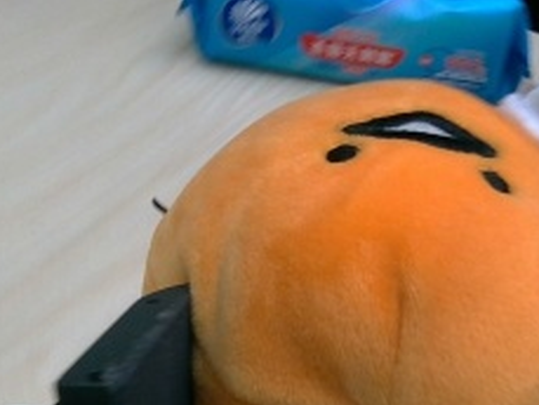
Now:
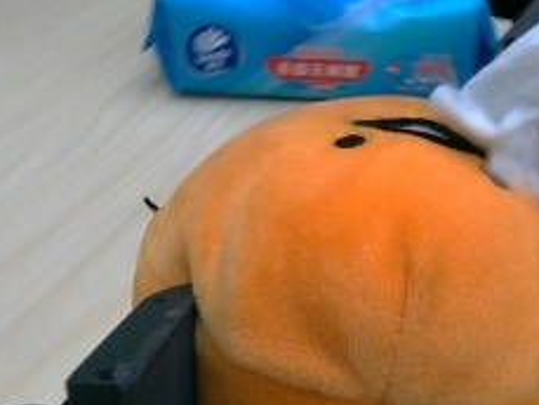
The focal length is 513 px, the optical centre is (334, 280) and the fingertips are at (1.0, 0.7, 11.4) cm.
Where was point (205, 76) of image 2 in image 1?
[238, 47]
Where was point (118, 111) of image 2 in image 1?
[148, 69]
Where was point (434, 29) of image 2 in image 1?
[471, 26]
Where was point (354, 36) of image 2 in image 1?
[392, 23]
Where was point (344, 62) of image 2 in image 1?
[379, 48]
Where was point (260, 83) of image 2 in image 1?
[292, 59]
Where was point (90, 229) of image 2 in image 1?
[115, 183]
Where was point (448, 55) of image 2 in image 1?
[481, 53]
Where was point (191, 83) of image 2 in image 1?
[222, 52]
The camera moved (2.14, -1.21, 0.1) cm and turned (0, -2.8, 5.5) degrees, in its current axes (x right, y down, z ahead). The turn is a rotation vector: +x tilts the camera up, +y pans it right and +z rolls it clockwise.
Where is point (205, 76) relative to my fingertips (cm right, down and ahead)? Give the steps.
Same point in image 1: (238, 47)
Lens distortion: small
Without the rotation = (238, 47) rotated by (0, 2.8, -5.5) degrees = (242, 58)
Shift in x = 242 − 205 = 37 px
Pixels from centre = 242 − 334 = -92 px
Depth = (focal length × move right − pixels from centre × move ahead) / shift = (513 × 2.14 − (-92) × 0.1) / 37 = (1097.82 − (-9.2)) / 37 = 1107.02 / 37 = 29.9 cm
Right of the camera = (x − centre x) × depth / focal length = (205 − 334) × 29.9 / 513 = -7.5 cm
Down from the camera = (y − centre y) × depth / focal length = (76 − 280) × 29.9 / 513 = -11.9 cm
Offset = (right, down, depth) − fingertips = (-7.5, -11.9, 29.9) − (1.0, 0.7, 11.4) = (-8.5, -12.6, 18.5) cm
Between the fingers? no
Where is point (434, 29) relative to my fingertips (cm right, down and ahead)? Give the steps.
Same point in image 1: (471, 26)
Lens distortion: small
Without the rotation = (471, 26) rotated by (0, 2.8, -5.5) degrees = (473, 9)
Shift in x = 473 − 434 = 39 px
Pixels from centre = 473 − 334 = 139 px
Depth = (focal length × move right − pixels from centre × move ahead) / shift = (513 × 2.14 − 139 × 0.1) / 39 = (1097.82 − 13.9) / 39 = 1083.92 / 39 = 27.8 cm
Right of the camera ≈ 5.5 cm
Down from the camera ≈ -13.8 cm
Offset = (right, down, depth) − fingertips = (5.5, -13.8, 27.8) − (1.0, 0.7, 11.4) = (4.5, -14.5, 16.4) cm
Between the fingers? no
